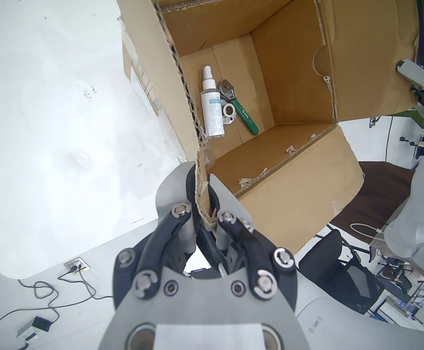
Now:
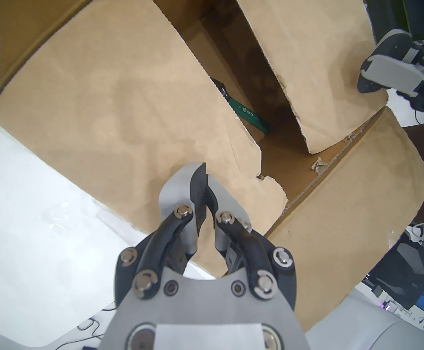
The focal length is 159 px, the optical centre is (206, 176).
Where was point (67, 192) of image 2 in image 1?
[98, 137]
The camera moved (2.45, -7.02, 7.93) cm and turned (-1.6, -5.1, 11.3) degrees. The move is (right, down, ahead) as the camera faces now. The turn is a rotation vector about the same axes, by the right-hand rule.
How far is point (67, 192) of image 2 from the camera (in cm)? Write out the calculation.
Same point in image 1: (98, 137)
Lens distortion: too large to triangulate
Depth by eye ≈ 24.2 cm
